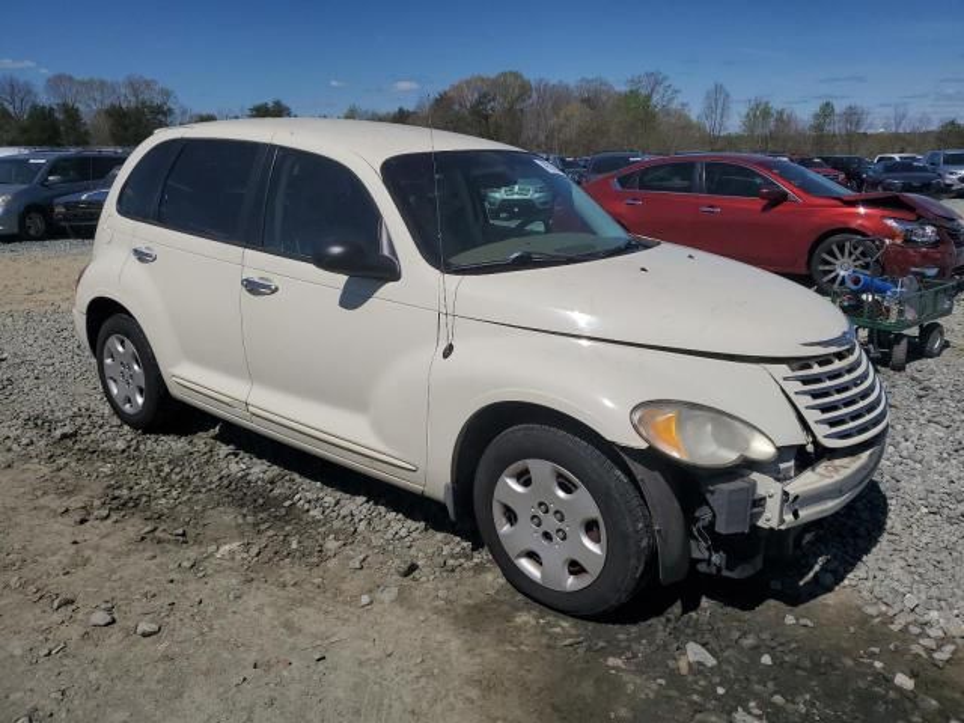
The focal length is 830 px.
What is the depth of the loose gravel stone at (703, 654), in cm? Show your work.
Endpoints: (685, 653), (717, 661)
Real size ≈ 12.2 cm
Apparent size = √((717 - 685)² + (661 - 653)²) = 33 px
Distance = focal length · real size / apparent size = 830 · 12.2 / 33 = 306.8 cm
